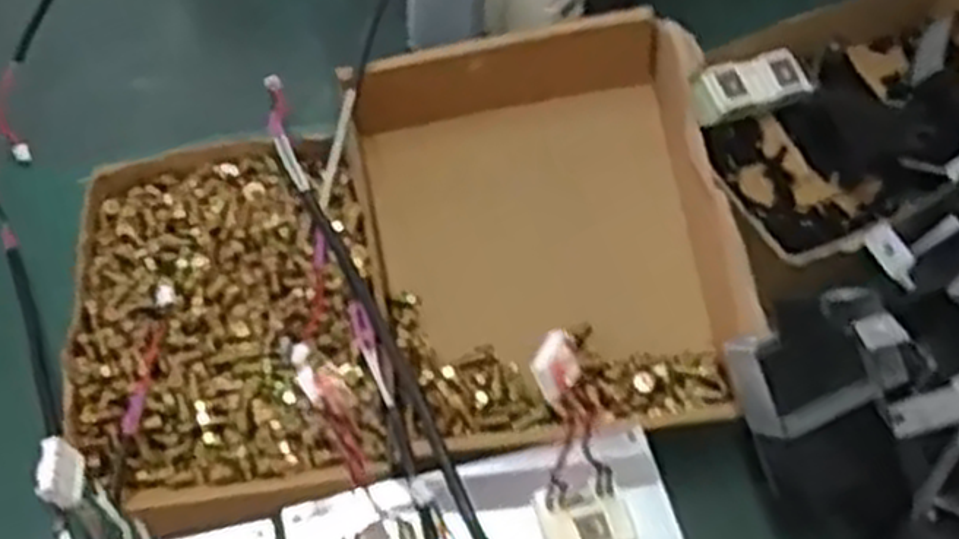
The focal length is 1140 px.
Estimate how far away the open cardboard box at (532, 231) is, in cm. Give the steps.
Opposite edges: (565, 21), (647, 428)
True size ≈ 20.3 cm
Size in pixels = √((647 - 565)² + (428 - 21)²) = 415 px
Depth = focal length × true size / size in pixels = 1140 × 20.3 / 415 = 55.8 cm
